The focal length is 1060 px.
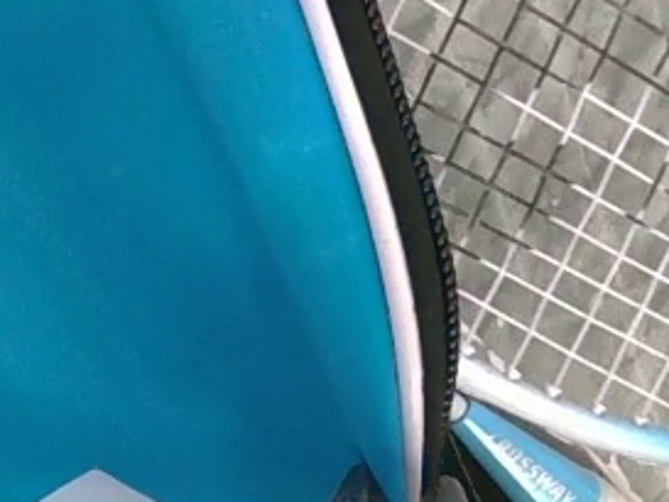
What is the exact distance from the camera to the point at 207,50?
132 millimetres

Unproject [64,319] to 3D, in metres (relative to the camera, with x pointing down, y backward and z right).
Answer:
(0.012, -0.181, -0.044)

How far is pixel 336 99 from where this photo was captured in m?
0.118

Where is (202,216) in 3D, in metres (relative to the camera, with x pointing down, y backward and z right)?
(-0.004, -0.148, -0.017)

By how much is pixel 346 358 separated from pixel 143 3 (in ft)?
0.167

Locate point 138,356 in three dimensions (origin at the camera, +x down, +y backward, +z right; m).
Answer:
(0.017, -0.174, -0.031)

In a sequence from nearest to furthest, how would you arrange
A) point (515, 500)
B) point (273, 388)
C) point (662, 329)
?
point (273, 388) → point (515, 500) → point (662, 329)

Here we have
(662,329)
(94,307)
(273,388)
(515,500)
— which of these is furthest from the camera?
(662,329)

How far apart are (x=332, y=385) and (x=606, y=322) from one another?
7.17 inches

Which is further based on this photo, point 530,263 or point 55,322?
point 530,263

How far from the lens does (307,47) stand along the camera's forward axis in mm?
119

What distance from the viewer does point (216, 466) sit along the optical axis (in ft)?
0.571

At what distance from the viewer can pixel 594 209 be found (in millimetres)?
297

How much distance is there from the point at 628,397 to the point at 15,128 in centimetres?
20.6

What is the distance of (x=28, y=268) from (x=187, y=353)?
0.112ft

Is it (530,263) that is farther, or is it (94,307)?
(530,263)

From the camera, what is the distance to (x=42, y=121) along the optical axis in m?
0.165

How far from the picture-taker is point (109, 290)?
172 mm

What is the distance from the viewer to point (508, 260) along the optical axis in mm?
289

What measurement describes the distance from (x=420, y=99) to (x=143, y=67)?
0.455ft

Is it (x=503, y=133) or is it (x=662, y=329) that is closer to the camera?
(x=503, y=133)

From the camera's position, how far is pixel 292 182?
128mm

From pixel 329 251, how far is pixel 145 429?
69 mm
